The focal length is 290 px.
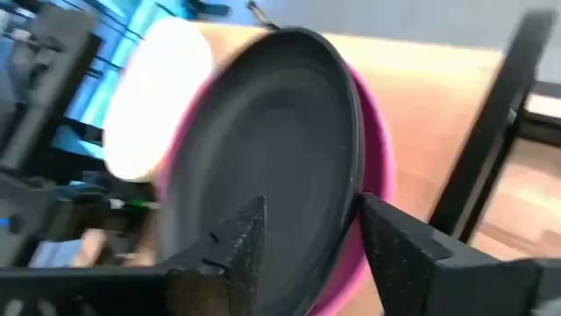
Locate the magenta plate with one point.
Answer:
[377, 150]

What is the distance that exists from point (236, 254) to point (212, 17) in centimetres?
245.5

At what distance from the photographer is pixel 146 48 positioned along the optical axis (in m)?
0.34

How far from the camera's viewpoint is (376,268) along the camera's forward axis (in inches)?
3.54

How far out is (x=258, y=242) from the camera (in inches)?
3.55

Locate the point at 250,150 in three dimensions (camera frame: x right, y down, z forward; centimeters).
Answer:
(-2.7, -0.6, 21.2)

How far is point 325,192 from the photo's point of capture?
0.510ft

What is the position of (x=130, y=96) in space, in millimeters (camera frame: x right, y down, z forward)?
(-195, -76, 354)

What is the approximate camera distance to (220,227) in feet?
0.25

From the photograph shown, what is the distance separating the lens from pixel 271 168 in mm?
194

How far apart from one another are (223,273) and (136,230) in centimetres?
56.7

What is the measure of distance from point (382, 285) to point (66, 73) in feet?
2.69

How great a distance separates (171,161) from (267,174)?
0.326 feet

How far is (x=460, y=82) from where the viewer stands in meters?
0.17

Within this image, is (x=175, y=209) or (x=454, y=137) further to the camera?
(x=175, y=209)

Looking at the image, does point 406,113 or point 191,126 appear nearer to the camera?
point 406,113

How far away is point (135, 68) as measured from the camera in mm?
353
